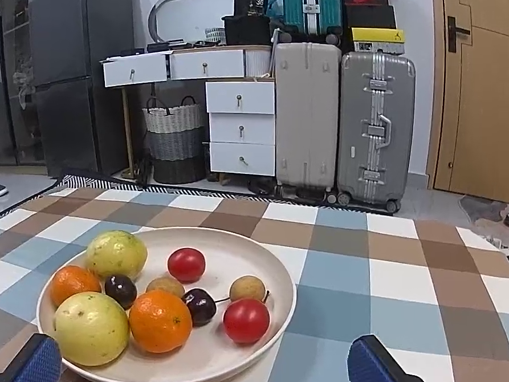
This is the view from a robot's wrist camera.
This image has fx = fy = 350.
Is the red tomato @ x=246, y=319 too wide relative to a 2 centimeters gripper opening?

Yes

Given the location of the red tomato @ x=246, y=319, what camera-frame translation (left/right, up/down, forward/back) would bring the plate @ x=208, y=358 to it? (in centimeters) Positive means right and down and forward.

(2.4, -2.7, -0.2)

